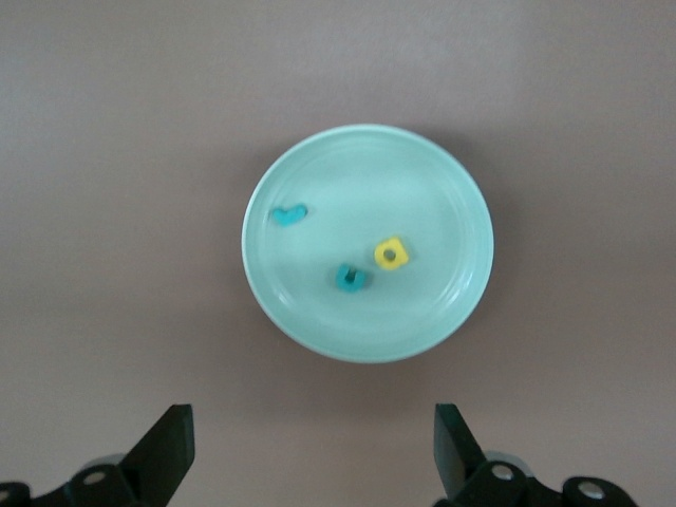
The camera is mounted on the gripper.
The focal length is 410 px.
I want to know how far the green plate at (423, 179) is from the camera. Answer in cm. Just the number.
31.4

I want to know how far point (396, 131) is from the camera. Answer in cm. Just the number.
28.6

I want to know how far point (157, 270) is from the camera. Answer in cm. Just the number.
37.2

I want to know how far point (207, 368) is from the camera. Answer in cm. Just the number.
40.4

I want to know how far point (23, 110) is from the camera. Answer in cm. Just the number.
33.1

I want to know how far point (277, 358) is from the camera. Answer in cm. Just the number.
39.3

